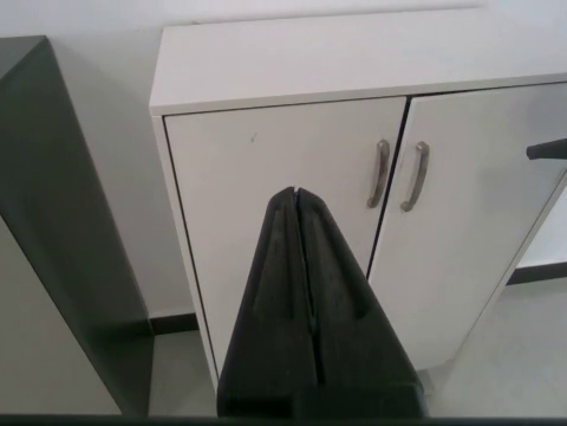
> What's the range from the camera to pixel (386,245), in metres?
0.651 metres.
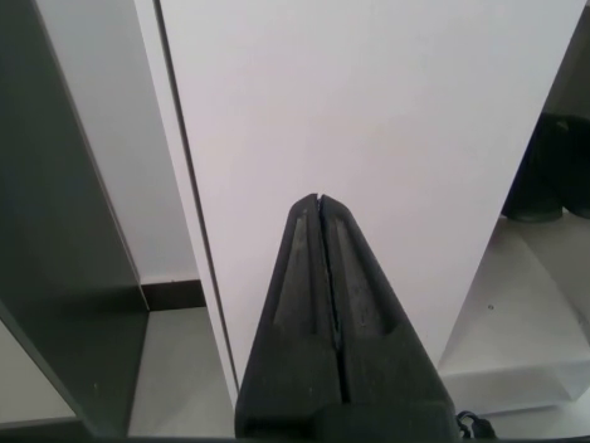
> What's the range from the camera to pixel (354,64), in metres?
0.259 metres.
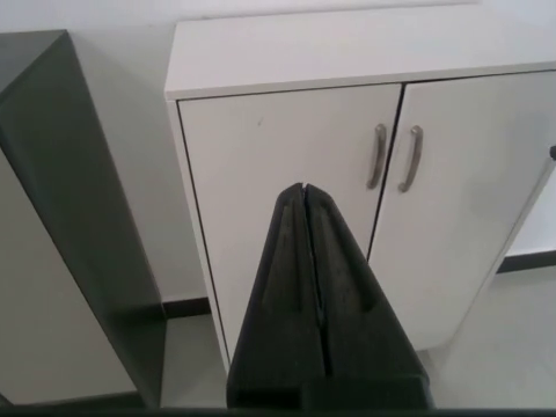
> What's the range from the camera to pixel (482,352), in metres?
1.048 metres.
